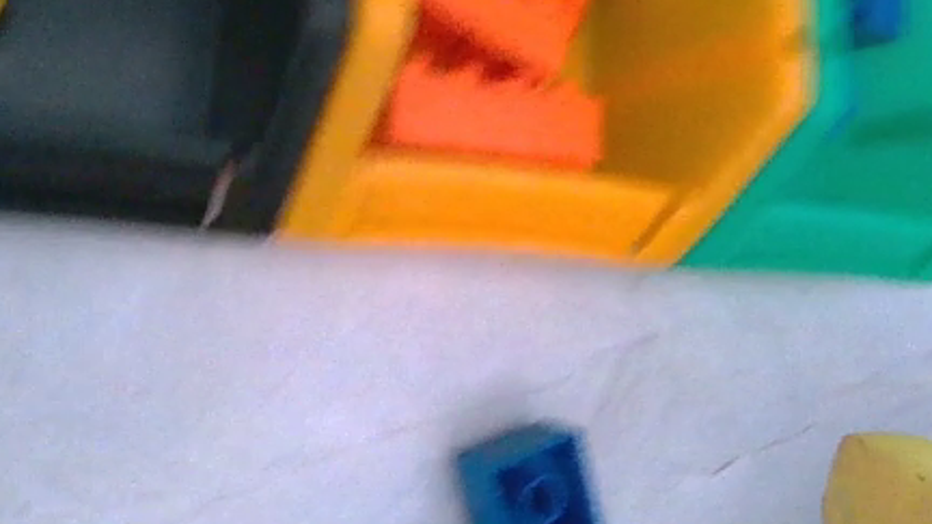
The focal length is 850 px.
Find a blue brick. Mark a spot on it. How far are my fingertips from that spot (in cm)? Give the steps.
Where the fingertips would meet: at (400, 482), depth: about 9.3 cm
Blue brick: at (527, 494), depth: about 23.4 cm
Ahead = object depth - fingertip depth = 23.4 - 9.3 = 14.1 cm
Right of the fingertips: about 3.6 cm
Down from the fingertips: about 5.7 cm
Total distance = sqrt(ahead^2 + right^2 + down^2) = sqrt(14.1^2 + 3.6^2 + 5.7^2) = 15.6 cm
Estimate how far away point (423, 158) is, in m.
0.203
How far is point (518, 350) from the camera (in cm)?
26.2
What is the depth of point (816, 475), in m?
0.307
